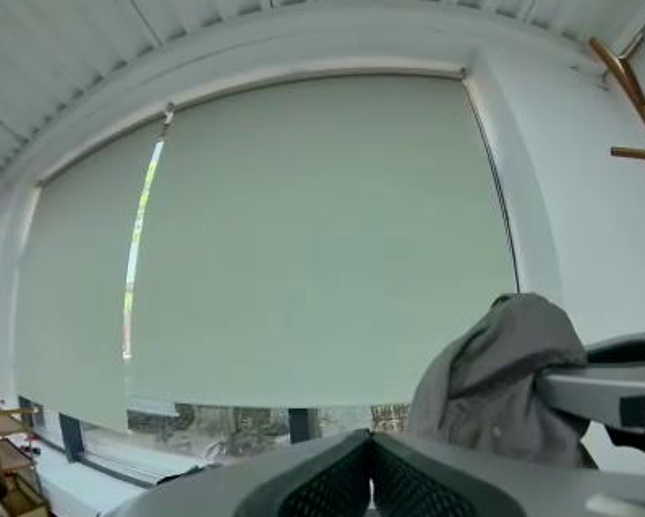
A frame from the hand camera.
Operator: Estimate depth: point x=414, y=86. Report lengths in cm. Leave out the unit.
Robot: 119.8
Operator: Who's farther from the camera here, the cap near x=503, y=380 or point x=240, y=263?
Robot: point x=240, y=263
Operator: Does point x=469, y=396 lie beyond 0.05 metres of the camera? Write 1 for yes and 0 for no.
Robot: 1
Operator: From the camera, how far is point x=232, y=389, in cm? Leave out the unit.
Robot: 84.6
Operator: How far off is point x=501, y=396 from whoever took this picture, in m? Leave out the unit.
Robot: 0.118
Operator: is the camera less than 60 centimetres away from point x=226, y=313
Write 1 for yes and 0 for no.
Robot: 0
